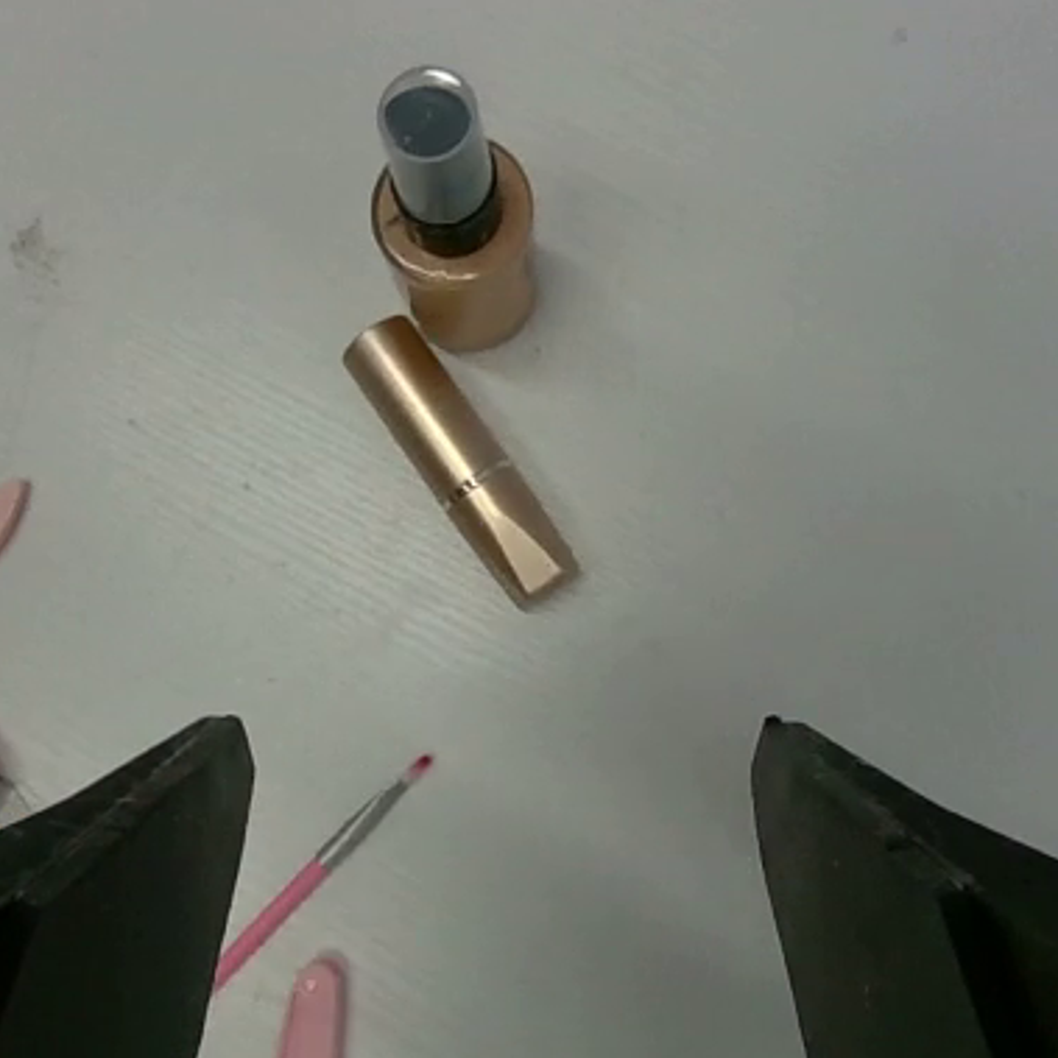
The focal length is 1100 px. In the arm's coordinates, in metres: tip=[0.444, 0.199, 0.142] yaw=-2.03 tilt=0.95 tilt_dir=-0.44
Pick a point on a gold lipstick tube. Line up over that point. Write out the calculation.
Gold lipstick tube: pixel (470, 475)
Spot straight below the gripper: (521, 713)
Gap right in the image ≈ -0.011 m
Gap up in the image ≈ 0.059 m
Image right, in the arm's axes = (cos(yaw), sin(yaw)) = (cos(-2.03), sin(-2.03)) = (-0.443, -0.896)
Image up, in the arm's axes = (-sin(yaw), cos(yaw)) = (0.896, -0.443)
Move = gap right * image right + gap up * image up = -0.011 * (-0.443, -0.896) + 0.059 * (0.896, -0.443) = (0.058, -0.016) m
Target = tip + move = (0.444, 0.199) + (0.058, -0.016) = (0.502, 0.183) m
Distance to move = sqrt(0.058^2 + (-0.016)^2) = 0.060 m
Lined up to begin with (within 0.02 m)? 0.060 >= 0.02, so no
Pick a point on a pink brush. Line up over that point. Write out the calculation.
Pink brush: pixel (311, 1051)
Spot straight below the gripper: (521, 713)
Gap right in the image ≈ -0.054 m
Gap up in the image ≈ -0.086 m
Image right, in the arm's axes = (cos(yaw), sin(yaw)) = (cos(-2.03), sin(-2.03)) = (-0.443, -0.896)
Image up, in the arm's axes = (-sin(yaw), cos(yaw)) = (0.896, -0.443)
Move = gap right * image right + gap up * image up = -0.054 * (-0.443, -0.896) + (-0.086) * (0.896, -0.443) = (-0.053, 0.086) m
Target = tip + move = (0.444, 0.199) + (-0.053, 0.086) = (0.391, 0.285) m
Distance to move = sqrt((-0.053)^2 + 0.086^2) = 0.101 m
Lined up to begin with (within 0.02 m)? 0.101 >= 0.02, so no
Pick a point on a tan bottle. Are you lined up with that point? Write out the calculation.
Tan bottle: pixel (453, 210)
Spot straight below the gripper: (521, 713)
Gap right in the image ≈ -0.010 m
Gap up in the image ≈ 0.102 m
Image right, in the arm's axes = (cos(yaw), sin(yaw)) = (cos(-2.03), sin(-2.03)) = (-0.443, -0.896)
Image up, in the arm's axes = (-sin(yaw), cos(yaw)) = (0.896, -0.443)
Move = gap right * image right + gap up * image up = -0.010 * (-0.443, -0.896) + 0.102 * (0.896, -0.443) = (0.096, -0.036) m
Target = tip + move = (0.444, 0.199) + (0.096, -0.036) = (0.540, 0.163) m
Distance to move = sqrt(0.096^2 + (-0.036)^2) = 0.103 m
Lined up (within 0.02 m)? 0.103 >= 0.02, so no
